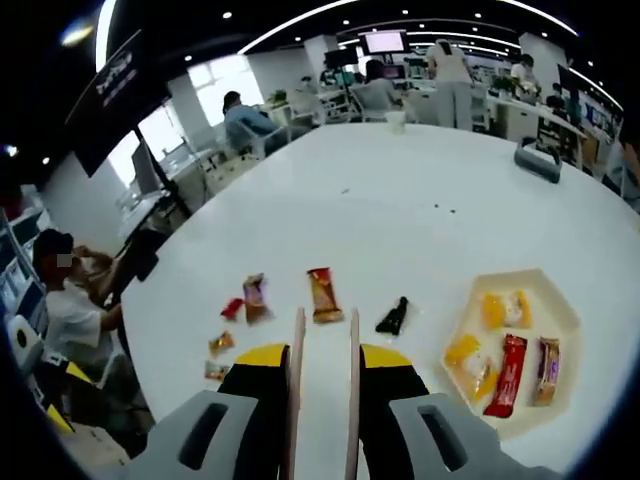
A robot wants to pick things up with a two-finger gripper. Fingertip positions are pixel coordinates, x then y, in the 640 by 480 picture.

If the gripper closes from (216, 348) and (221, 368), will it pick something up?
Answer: No

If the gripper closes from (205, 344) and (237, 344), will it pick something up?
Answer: No

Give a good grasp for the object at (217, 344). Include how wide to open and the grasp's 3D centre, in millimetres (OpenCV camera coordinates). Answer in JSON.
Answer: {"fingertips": [[217, 327], [224, 362]], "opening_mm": 62, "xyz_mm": [-150, 142, 261]}

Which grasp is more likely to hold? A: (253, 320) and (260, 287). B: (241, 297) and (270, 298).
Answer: B

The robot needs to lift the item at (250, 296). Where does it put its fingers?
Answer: [[242, 302], [269, 294]]

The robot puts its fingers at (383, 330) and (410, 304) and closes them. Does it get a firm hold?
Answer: No

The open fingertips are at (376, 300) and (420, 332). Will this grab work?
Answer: Yes

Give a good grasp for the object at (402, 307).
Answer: [[382, 306], [412, 328]]

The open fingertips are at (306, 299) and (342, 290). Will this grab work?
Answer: Yes

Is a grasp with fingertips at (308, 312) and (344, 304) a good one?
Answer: Yes

